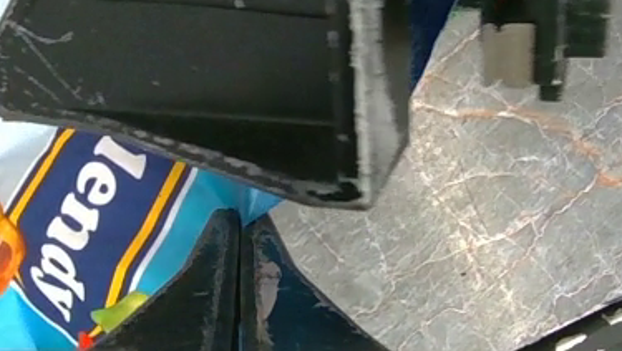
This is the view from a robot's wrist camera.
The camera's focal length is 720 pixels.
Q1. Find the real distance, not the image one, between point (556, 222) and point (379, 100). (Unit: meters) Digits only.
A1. 0.183

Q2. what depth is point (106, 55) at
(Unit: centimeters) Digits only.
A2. 10.7

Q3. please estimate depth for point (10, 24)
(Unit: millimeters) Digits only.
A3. 114

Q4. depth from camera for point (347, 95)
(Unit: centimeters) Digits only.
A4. 8.2

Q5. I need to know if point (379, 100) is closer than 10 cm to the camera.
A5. yes

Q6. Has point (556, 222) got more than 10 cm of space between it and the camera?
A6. yes

